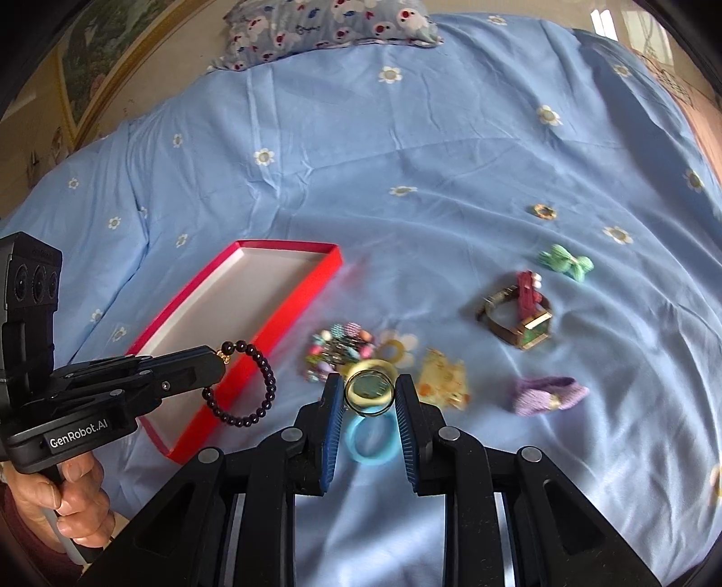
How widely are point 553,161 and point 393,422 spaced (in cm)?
48.2

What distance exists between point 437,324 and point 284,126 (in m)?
0.553

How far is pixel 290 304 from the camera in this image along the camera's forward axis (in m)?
0.266

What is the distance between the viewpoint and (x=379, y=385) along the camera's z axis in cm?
12.8

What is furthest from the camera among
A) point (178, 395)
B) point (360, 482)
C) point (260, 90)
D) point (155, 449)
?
point (260, 90)

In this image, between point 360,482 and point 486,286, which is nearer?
point 360,482

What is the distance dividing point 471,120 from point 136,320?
76.9 cm

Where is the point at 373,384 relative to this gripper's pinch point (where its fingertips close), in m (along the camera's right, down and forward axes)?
(0.002, -0.001, 0.000)

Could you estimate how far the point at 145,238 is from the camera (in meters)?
0.672

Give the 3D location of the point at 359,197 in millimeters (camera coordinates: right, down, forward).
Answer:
(-12, -193, 448)

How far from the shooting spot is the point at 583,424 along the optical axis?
12.4cm

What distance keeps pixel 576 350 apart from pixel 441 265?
158mm

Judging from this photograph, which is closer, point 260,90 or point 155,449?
point 155,449

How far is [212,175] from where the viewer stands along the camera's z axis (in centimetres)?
55.7

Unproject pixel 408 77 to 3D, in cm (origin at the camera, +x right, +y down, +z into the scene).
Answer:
(8.5, -47.2, 41.4)

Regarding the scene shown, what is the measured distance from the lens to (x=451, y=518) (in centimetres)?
5.0

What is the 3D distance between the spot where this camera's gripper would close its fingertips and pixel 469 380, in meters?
0.089

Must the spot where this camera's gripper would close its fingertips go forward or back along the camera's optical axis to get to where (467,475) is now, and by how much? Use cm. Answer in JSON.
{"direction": "back", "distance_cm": 6.9}

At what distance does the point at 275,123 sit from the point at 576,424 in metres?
0.697

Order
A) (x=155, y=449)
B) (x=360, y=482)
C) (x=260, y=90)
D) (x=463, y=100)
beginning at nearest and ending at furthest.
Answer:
(x=360, y=482)
(x=155, y=449)
(x=463, y=100)
(x=260, y=90)

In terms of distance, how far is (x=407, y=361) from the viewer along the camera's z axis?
21.2 cm

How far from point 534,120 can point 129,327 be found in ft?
2.934

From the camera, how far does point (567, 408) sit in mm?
137

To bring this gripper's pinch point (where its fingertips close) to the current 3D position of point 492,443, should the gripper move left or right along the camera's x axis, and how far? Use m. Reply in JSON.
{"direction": "right", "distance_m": 0.075}

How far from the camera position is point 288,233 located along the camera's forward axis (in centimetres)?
44.4

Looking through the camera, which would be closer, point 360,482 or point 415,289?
point 360,482

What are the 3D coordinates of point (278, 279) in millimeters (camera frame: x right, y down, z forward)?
(-114, -39, 345)
